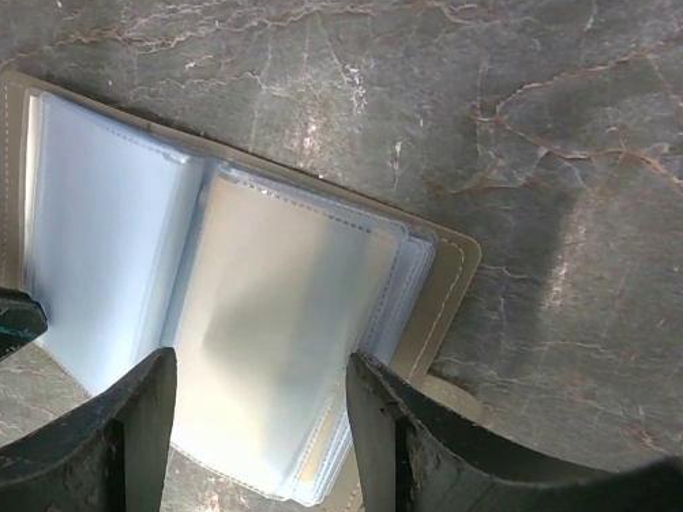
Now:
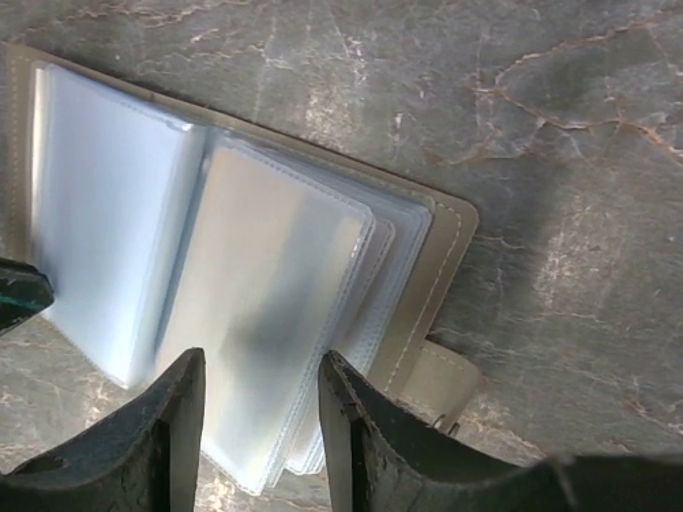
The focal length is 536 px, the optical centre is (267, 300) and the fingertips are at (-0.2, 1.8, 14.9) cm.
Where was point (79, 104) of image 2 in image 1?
[73, 132]
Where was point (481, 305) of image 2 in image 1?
[485, 334]
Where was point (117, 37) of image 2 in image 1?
[109, 63]
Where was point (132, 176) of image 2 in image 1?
[128, 205]
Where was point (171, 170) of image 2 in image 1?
[168, 201]
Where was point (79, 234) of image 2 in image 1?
[73, 263]
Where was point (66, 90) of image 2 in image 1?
[59, 118]
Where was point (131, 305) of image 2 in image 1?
[127, 334]
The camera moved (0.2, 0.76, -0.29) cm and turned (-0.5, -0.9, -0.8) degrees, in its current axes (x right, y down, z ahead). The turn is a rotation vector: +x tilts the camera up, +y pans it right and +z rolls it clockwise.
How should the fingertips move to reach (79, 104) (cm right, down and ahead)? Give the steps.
Same point in image 1: (73, 132)
Lens distortion: small
Without the rotation = (73, 132) rotated by (0.5, 0.9, 0.8) degrees = (84, 125)
Parallax in y = 125 - 104 = 21 px
Pixels from centre = 125 - 300 = -175 px
Depth = (focal length * move down - pixels from centre * move ahead) / parallax = (536 * 0.76 - (-175) * (-0.29)) / 21 = (407.36 - 50.75) / 21 = 356.61 / 21 = 17.0 cm
Right of the camera = (x - centre x) * depth / focal length = (79 - 267) * 17.0 / 536 = -6.0 cm
Down from the camera = (y - centre y) * depth / focal length = (104 - 300) * 17.0 / 536 = -6.2 cm
From the fingertips = (right, down, depth) - fingertips = (-6.0, -6.2, 17.0) - (-0.2, 1.8, 14.9) = (-5.8, -8.0, 2.1) cm
Would the fingertips close on that exact spot? no
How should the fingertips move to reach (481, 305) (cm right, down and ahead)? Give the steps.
Same point in image 1: (485, 334)
Lens distortion: small
Without the rotation = (485, 334) rotated by (0.5, 0.9, 0.8) degrees = (494, 333)
Parallax in y = 333 - 305 = 28 px
Pixels from centre = 333 - 300 = 33 px
Depth = (focal length * move down - pixels from centre * move ahead) / parallax = (536 * 0.76 - 33 * (-0.29)) / 28 = (407.36 - (-9.57)) / 28 = 416.93 / 28 = 14.9 cm
Right of the camera = (x - centre x) * depth / focal length = (481 - 267) * 14.9 / 536 = 5.9 cm
Down from the camera = (y - centre y) * depth / focal length = (305 - 300) * 14.9 / 536 = 0.1 cm
From the fingertips = (right, down, depth) - fingertips = (5.9, 0.1, 14.9) - (-0.2, 1.8, 14.9) = (6.1, -1.7, 0.0) cm
Would the fingertips close on that exact spot? no
